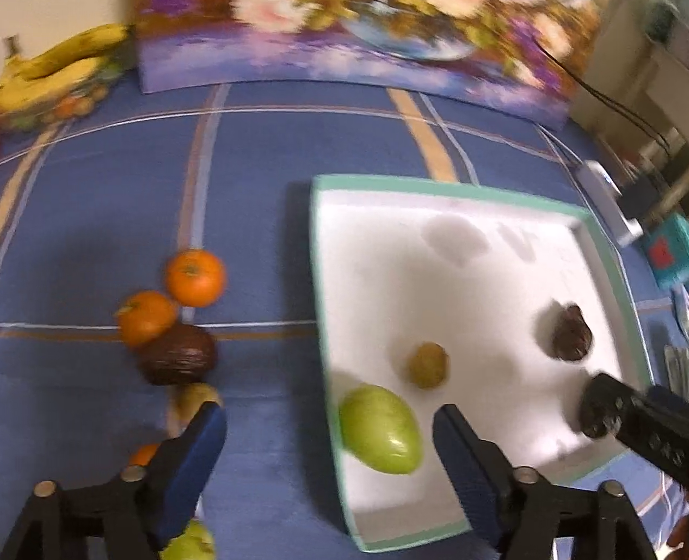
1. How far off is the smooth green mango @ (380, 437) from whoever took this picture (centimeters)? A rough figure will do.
14 cm
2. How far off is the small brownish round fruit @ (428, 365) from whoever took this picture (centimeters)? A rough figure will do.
18 cm
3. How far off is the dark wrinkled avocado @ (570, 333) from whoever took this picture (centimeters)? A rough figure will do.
21 cm
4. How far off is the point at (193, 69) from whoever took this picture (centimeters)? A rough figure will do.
30 cm
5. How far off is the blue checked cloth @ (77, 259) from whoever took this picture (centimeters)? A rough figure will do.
19 cm
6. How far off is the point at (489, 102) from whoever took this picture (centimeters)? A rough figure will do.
38 cm
